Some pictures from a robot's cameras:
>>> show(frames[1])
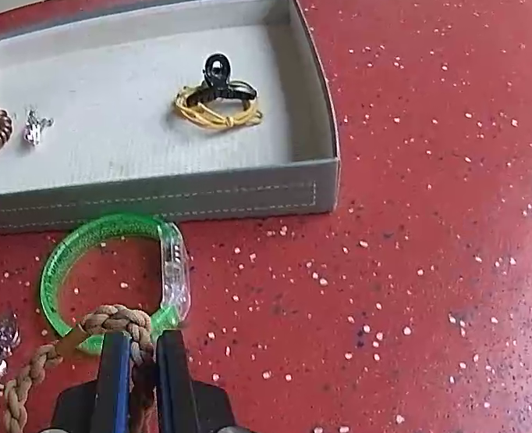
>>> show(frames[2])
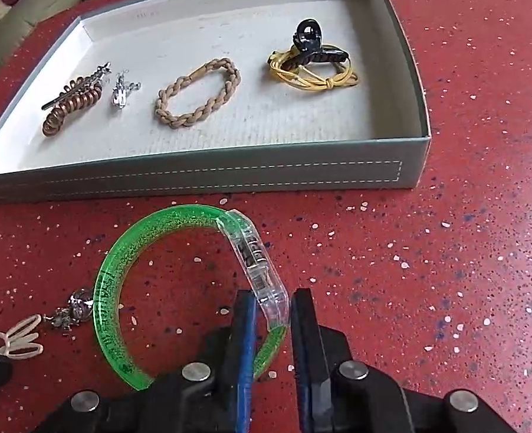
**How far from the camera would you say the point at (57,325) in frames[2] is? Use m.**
Approx. 0.162 meters

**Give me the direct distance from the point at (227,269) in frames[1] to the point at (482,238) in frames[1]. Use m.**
Approx. 0.132 meters

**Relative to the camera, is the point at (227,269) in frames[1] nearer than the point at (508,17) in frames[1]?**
Yes

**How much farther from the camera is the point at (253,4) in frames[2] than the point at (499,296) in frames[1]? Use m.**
0.076 meters

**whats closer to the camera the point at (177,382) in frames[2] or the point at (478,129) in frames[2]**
The point at (177,382) in frames[2]

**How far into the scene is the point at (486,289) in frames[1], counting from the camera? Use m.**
Approx. 0.211 meters

